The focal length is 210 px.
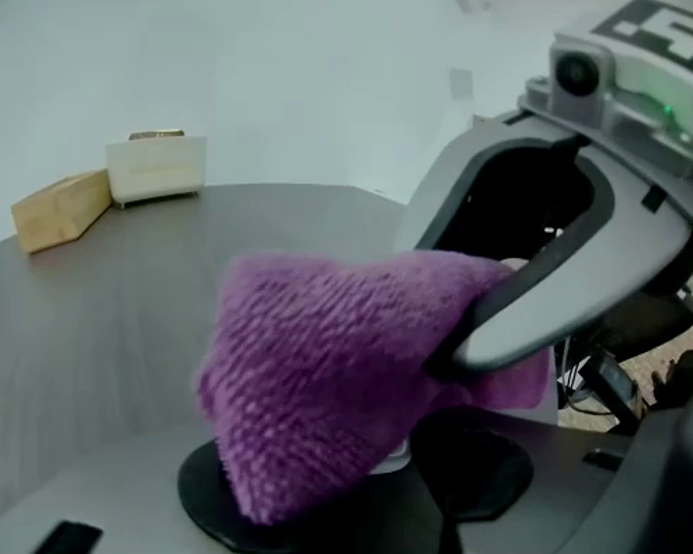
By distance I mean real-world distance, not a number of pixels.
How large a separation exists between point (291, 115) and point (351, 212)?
0.41 meters

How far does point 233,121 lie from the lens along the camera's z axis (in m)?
0.48

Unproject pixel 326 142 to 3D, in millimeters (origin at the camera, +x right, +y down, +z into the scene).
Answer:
(-75, -491, 711)

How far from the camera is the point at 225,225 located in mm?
296

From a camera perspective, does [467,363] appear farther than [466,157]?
No

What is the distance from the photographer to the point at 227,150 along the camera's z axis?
0.51m

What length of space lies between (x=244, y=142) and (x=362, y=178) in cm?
54.4

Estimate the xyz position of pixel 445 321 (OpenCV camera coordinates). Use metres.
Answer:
(0.031, 0.014, 0.061)

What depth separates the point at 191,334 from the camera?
0.12 m

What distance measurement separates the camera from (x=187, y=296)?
0.15m

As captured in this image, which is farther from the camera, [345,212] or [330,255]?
[345,212]

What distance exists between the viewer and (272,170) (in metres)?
0.64

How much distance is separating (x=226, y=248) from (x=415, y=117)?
117.7cm

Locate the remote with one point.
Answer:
(394,460)

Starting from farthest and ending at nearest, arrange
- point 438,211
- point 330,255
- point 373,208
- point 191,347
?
point 373,208
point 330,255
point 191,347
point 438,211

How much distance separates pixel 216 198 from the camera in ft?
1.38

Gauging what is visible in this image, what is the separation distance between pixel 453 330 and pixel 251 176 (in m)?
0.70

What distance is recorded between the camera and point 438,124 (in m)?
1.09
